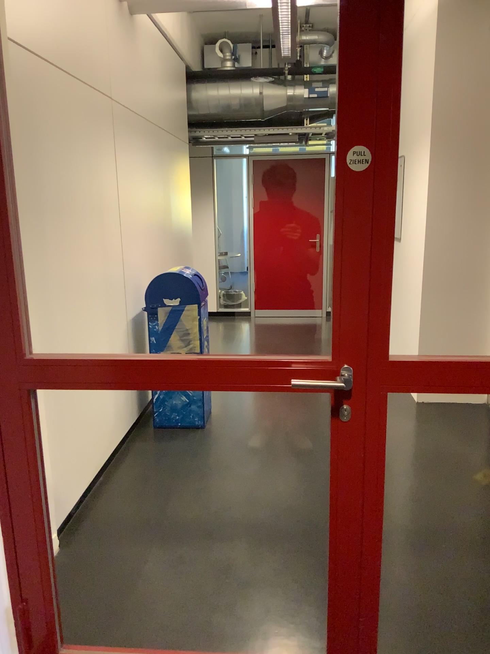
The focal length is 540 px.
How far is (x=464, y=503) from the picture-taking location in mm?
2770

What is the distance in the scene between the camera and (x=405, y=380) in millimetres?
1456

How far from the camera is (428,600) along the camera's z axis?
210cm

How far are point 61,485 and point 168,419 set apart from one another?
50.6 inches

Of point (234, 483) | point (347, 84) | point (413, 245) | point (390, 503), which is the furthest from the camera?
point (413, 245)

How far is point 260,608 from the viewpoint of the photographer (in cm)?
208

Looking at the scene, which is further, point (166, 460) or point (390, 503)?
point (166, 460)

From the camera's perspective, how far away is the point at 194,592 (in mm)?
2158

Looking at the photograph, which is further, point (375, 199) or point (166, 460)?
point (166, 460)

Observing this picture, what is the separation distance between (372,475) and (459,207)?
2.89 m

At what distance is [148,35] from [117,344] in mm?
2434

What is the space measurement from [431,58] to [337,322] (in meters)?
3.30

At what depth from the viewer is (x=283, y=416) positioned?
3.93 m

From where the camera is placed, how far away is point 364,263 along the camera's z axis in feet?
4.59

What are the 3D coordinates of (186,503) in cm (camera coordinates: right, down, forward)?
(-31, 93, 282)

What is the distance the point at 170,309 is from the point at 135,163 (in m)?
1.07

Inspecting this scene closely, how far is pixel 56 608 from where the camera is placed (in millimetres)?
1813

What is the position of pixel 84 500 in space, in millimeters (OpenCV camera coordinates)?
(-851, 923, 2855)

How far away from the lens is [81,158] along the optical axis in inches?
109

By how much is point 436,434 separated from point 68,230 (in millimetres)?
2574

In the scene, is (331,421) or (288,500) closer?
(331,421)

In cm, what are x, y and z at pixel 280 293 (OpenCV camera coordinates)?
(20, -18, 318)

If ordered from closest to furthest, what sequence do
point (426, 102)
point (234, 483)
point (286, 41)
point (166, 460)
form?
point (234, 483) < point (166, 460) < point (286, 41) < point (426, 102)
